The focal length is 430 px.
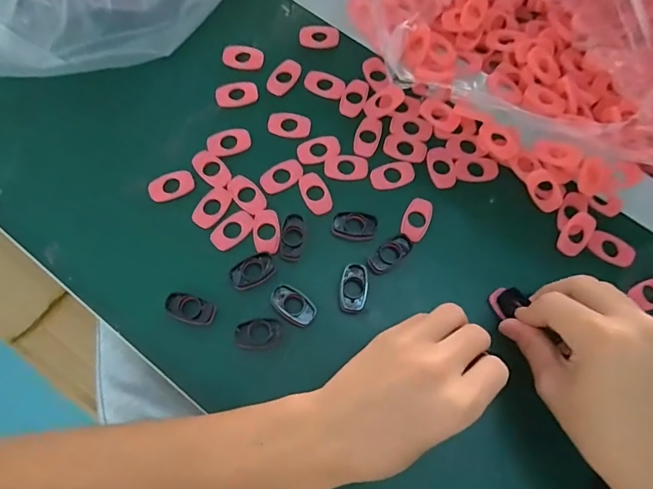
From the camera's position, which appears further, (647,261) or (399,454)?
(647,261)

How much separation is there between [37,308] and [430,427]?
0.67 metres

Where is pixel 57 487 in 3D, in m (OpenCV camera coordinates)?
(-0.141, 0.128, 0.220)

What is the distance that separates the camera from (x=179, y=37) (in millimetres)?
350

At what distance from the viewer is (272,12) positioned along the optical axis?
366 mm

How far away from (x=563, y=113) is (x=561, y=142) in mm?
33

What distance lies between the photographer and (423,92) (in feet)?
1.11

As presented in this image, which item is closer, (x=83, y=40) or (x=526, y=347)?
(x=526, y=347)

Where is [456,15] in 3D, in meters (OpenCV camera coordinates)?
(0.106, -0.186, 0.353)

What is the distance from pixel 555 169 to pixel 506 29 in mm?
133

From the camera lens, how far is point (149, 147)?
13.09 inches

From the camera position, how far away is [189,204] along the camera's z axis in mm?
311

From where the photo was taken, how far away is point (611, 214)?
0.32 meters

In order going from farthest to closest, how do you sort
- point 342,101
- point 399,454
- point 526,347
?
point 342,101 > point 526,347 > point 399,454

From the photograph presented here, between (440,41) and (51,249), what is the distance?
0.34 m

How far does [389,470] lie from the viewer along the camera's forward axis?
8.76 inches

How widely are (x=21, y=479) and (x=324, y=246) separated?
0.21m

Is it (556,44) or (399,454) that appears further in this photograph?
(556,44)

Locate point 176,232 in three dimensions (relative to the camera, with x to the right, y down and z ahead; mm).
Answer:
(-107, -9, 304)

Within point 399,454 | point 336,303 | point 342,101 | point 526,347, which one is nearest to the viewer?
point 399,454

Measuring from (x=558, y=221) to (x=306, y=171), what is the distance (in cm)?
18.8

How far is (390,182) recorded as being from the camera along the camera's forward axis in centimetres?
31.8

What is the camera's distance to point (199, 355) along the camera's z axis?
0.910ft
